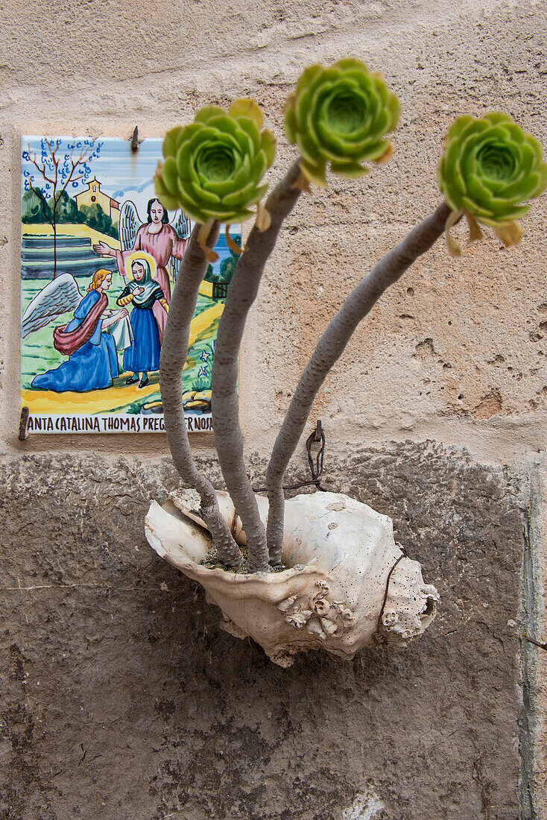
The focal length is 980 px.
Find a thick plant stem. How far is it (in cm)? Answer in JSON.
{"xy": [228, 367], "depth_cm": 67.5}
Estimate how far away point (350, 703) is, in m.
0.898
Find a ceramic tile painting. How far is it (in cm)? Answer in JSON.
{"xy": [106, 288], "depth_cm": 94.4}
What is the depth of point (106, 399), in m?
0.933
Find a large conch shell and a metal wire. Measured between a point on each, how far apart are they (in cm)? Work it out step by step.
Large conch shell: pixel (315, 584), depth ≈ 78.6 cm
Metal wire: pixel (311, 461), depth ≈ 92.3 cm
Difference in the image plane ≈ 9.2 cm
Depth difference = 92.3 - 78.6 = 13.7 cm
Straight-line distance = √(difference in the image plane² + depth difference²) = √(9.2² + 13.7²) = 16.5 cm
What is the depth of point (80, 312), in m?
0.941
